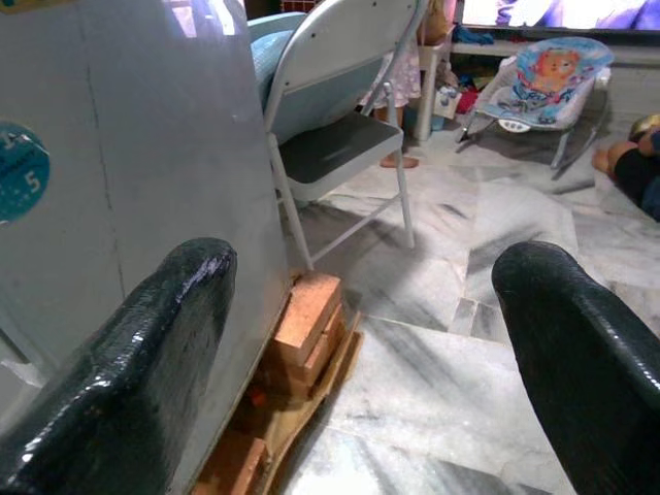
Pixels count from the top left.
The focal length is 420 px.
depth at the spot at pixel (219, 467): 73.3 cm
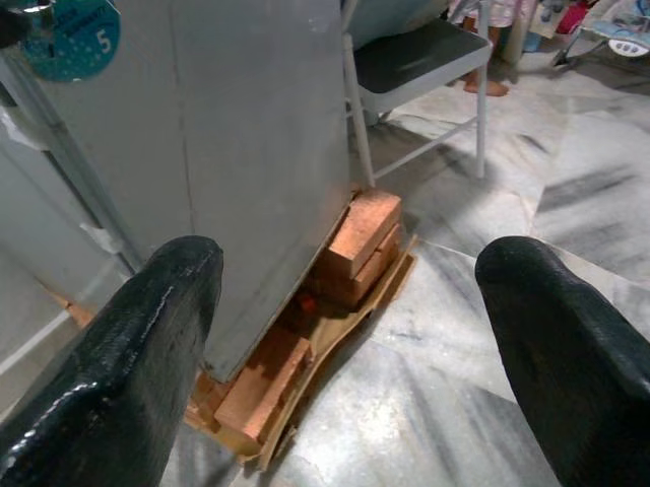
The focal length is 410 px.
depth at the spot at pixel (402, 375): 82.5 cm
